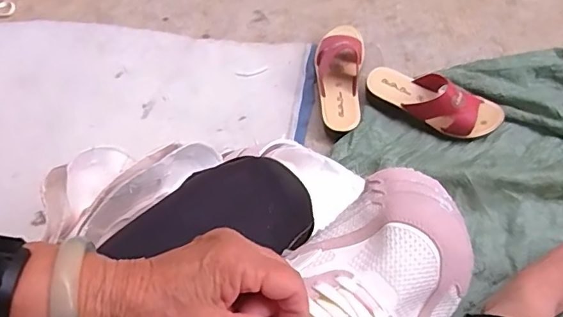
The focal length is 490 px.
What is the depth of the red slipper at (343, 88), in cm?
86.6
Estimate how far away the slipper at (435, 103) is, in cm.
83.0
